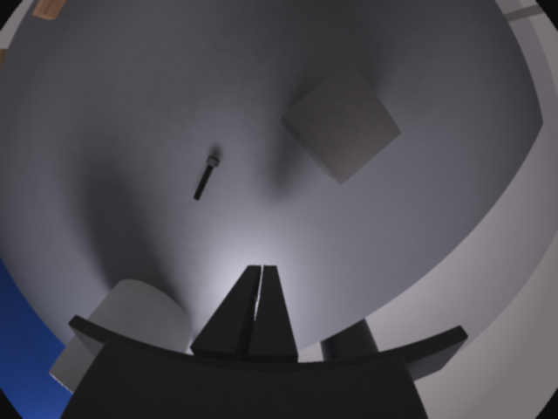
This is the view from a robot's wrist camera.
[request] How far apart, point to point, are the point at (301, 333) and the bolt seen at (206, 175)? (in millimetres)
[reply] 143mm
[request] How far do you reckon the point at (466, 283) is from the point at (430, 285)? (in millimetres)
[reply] 653mm
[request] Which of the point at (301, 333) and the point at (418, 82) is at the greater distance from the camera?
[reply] the point at (301, 333)
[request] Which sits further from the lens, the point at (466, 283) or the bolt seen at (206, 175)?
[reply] the point at (466, 283)
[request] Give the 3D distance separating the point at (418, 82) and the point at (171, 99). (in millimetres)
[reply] 147mm
